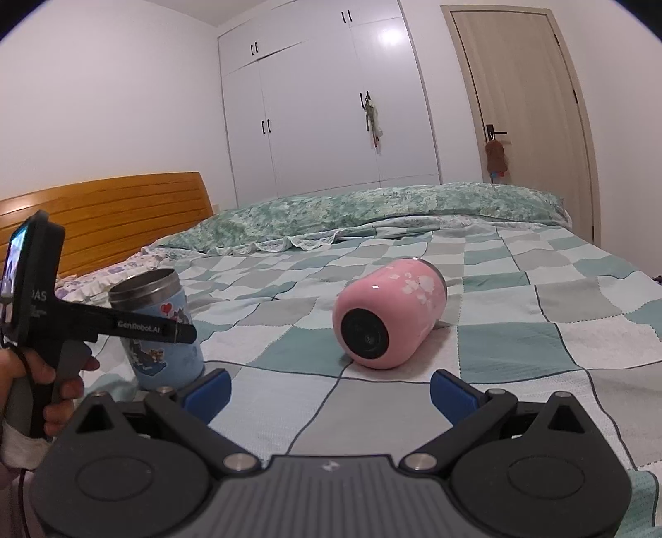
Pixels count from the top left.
From the viewpoint of this photo, the blue cartoon cup at (155, 292) is 24.8 cm away.
Of the two, the wooden headboard at (111, 217) and the pink cup at (387, 311), the farther is the wooden headboard.
From the lens, the checkered bedspread at (543, 313) is about 27.8 cm away.
The width across the pink cup at (387, 311) works out to 7.9 cm.
